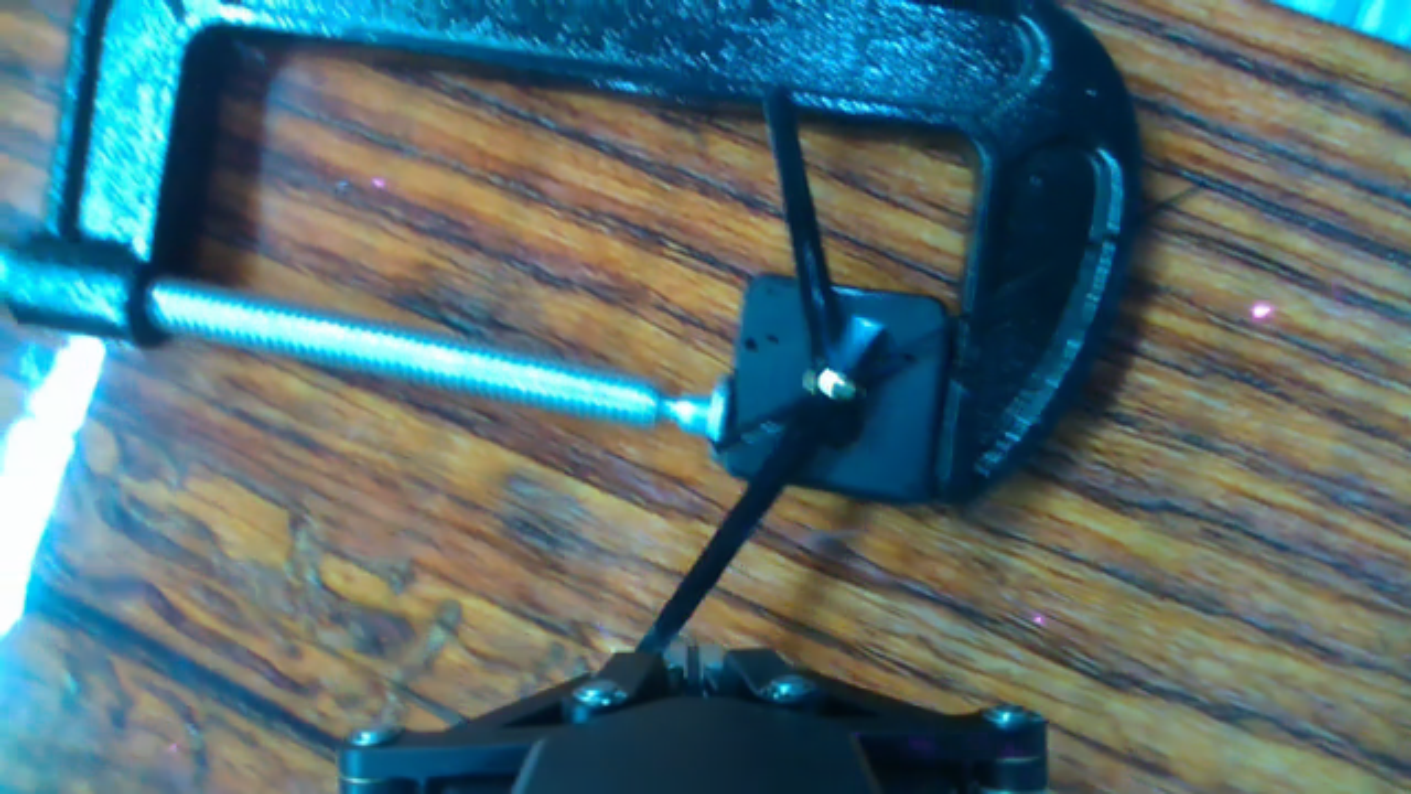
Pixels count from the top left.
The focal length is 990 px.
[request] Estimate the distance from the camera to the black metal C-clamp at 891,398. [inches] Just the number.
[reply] 9.9
